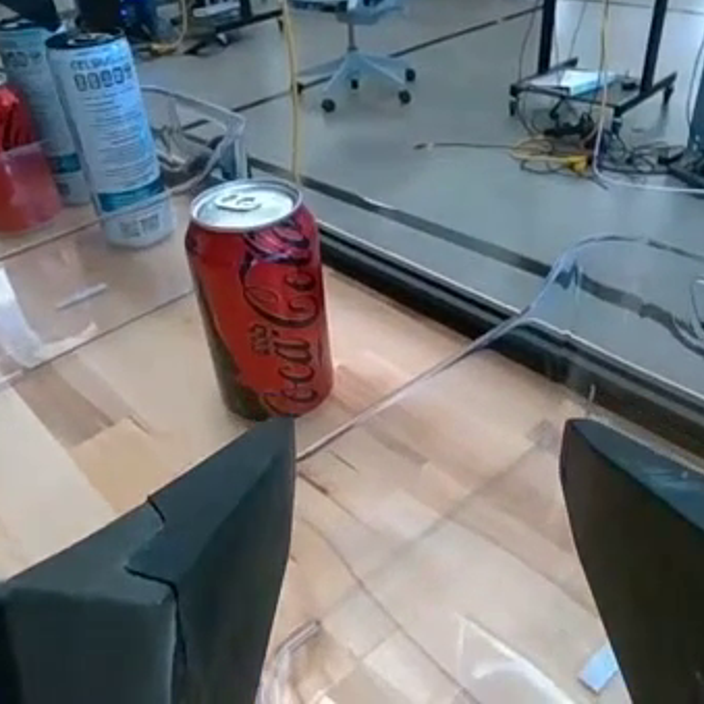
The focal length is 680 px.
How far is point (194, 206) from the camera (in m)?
0.333
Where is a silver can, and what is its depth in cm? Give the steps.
Position in the image: (90, 59)
Edges: (83, 33), (147, 243)
Apparent size = sqrt((147 - 83)^2 + (243 - 33)^2) = 220 px
Physical size: about 15.0 cm
Distance from the camera = focal length * physical size / apparent size = 680 * 15.0 / 220 = 46.4 cm
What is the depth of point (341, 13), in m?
3.138
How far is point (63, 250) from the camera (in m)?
0.558
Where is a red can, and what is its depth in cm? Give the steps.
Position in the image: (252, 239)
Edges: (199, 305), (323, 291)
Apparent size = sqrt((323 - 199)^2 + (305 - 291)^2) = 125 px
Physical size: about 6.2 cm
Distance from the camera = focal length * physical size / apparent size = 680 * 6.2 / 125 = 33.7 cm
